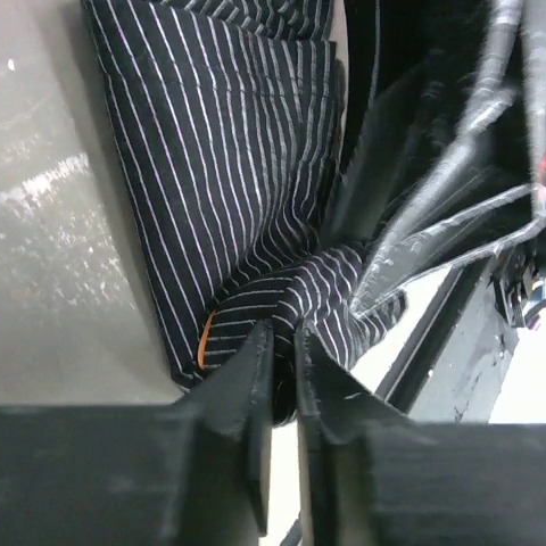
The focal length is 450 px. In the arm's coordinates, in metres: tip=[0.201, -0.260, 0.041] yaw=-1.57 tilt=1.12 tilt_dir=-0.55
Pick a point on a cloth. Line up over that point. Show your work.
Cloth: pixel (223, 88)
Where the gripper would land: (221, 323)
Offset right in the picture ≈ -0.020 m
Offset up in the picture ≈ 0.078 m
Picture right, in the arm's axes = (cos(yaw), sin(yaw)) = (cos(-1.57), sin(-1.57)) = (0.001, -1.000)
Picture up, in the arm's axes = (-sin(yaw), cos(yaw)) = (1.000, 0.001)
Move = offset right × picture right + offset up × picture up = -0.020 × (0.001, -1.000) + 0.078 × (1.000, 0.001) = (0.078, 0.020) m
New position = tip + move = (0.201, -0.260) + (0.078, 0.020) = (0.279, -0.240) m
Length of the move = √(0.078² + 0.020²) = 0.081 m
Already lined up (within 0.02 m)? 0.081 ≥ 0.02, so no
